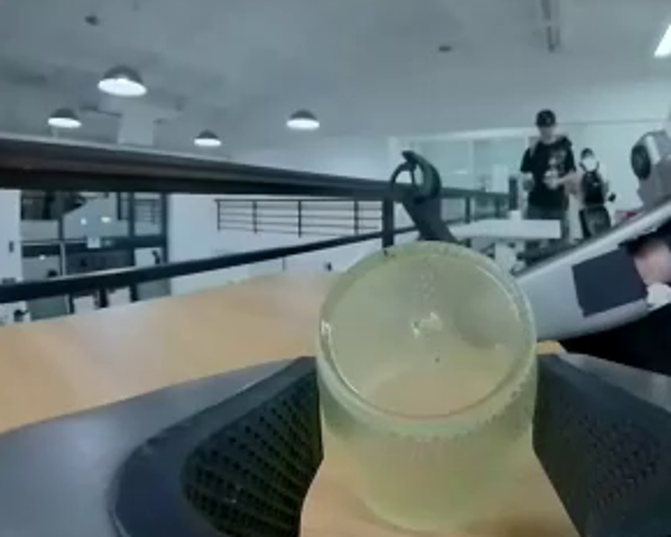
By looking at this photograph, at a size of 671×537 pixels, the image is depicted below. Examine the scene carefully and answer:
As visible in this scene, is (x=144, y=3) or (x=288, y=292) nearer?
(x=288, y=292)

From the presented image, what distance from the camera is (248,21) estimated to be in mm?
3812

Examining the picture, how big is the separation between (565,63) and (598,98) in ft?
2.536

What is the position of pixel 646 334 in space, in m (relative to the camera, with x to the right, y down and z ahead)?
(0.152, 0.042, 0.135)

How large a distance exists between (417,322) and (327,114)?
6241 mm

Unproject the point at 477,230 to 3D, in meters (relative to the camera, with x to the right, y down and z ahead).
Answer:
(0.795, -0.198, 1.846)

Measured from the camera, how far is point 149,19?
360.3 centimetres

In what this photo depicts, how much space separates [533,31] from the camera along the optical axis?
3.683 meters

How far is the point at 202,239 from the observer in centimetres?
672.2

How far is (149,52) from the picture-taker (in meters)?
4.358

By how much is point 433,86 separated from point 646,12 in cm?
341.0

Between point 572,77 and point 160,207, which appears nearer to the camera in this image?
point 572,77

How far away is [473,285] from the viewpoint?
0.286 feet

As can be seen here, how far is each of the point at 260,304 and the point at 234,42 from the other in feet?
16.610

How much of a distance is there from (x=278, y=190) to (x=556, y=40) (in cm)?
531.3

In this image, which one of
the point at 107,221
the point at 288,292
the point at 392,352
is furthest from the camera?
the point at 107,221

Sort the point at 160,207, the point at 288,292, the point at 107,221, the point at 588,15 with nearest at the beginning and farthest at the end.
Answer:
the point at 288,292
the point at 588,15
the point at 107,221
the point at 160,207

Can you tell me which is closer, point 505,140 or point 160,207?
point 505,140

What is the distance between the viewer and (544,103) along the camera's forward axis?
430.2 cm

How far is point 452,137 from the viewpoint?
5198mm

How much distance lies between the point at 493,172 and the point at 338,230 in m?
2.745

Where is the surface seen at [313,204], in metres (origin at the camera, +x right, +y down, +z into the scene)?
(-0.388, -1.058, 5.896)

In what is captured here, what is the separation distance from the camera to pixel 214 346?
0.440m
